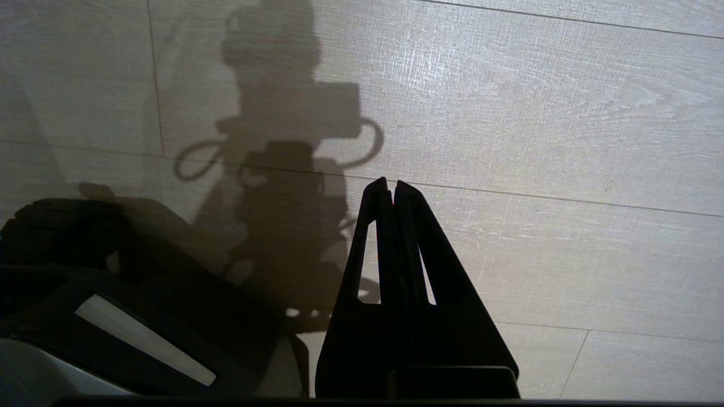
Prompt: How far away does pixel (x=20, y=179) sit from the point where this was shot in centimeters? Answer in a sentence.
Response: That's 45.0 centimetres.

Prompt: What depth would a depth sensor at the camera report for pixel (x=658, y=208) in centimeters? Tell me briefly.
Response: Roughly 47.0 centimetres.

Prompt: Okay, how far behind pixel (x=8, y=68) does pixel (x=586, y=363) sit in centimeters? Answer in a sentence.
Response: The gap is 17.3 centimetres.

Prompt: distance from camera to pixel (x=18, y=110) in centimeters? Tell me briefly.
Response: Maybe 41.8 centimetres.

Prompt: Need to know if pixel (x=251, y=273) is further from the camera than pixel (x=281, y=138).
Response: yes

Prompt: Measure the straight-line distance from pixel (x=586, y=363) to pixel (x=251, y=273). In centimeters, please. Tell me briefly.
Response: Roughly 53.7 centimetres in a straight line.

